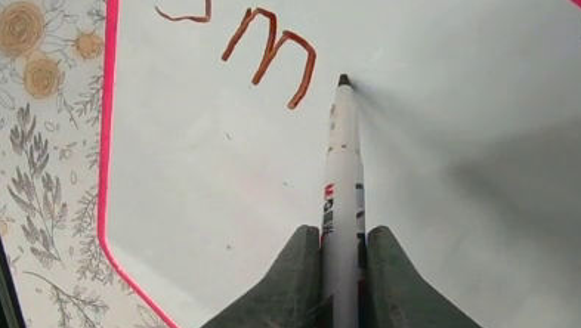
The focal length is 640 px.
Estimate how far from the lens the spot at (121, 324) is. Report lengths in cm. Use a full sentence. The spot at (121, 324) appears at a camera distance of 40.9 cm.
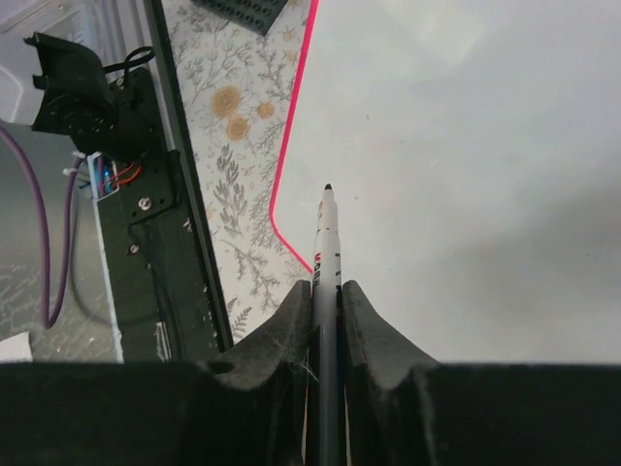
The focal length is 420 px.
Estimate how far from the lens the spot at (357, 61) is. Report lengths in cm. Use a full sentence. The spot at (357, 61) appears at a camera distance of 25.3 cm.
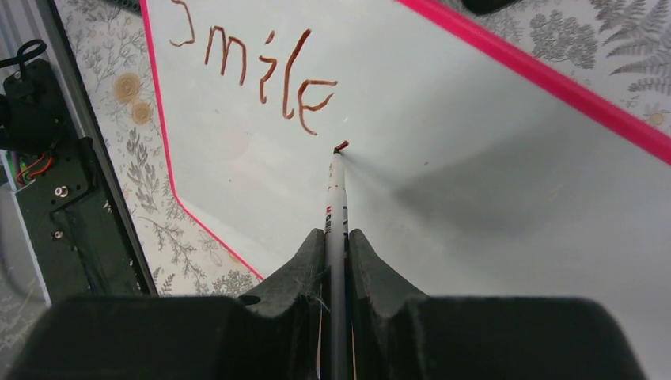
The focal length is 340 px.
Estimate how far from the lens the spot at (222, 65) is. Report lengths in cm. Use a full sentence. The spot at (222, 65) appears at a camera distance of 20.4 cm.
